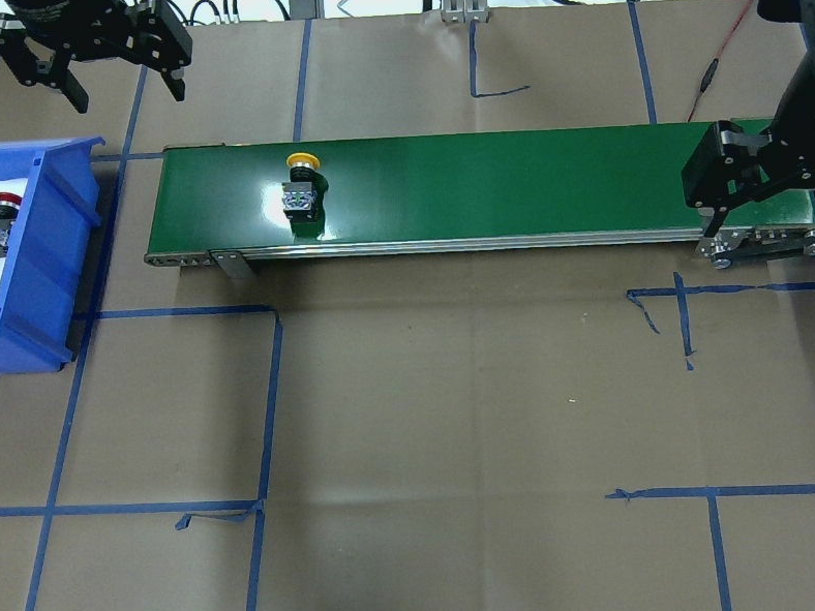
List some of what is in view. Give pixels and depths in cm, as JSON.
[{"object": "red black power wire", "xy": [708, 75], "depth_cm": 100.4}]
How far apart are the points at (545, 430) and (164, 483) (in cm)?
43.0
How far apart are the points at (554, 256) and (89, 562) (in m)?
0.631
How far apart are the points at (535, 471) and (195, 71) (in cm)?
75.6
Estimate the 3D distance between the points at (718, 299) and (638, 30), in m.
0.433
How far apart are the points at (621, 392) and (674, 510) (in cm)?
14.0
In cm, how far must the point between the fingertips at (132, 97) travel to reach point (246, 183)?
22.8
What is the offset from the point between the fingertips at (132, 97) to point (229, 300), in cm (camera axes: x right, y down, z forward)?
1.6, 18.7, 22.9
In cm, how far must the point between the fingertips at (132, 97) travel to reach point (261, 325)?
31.0
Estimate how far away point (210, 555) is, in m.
0.775
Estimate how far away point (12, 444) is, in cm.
84.0
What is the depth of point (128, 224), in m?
0.954
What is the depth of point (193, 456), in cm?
82.6
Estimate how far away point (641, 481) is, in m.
0.784
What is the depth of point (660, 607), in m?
0.736
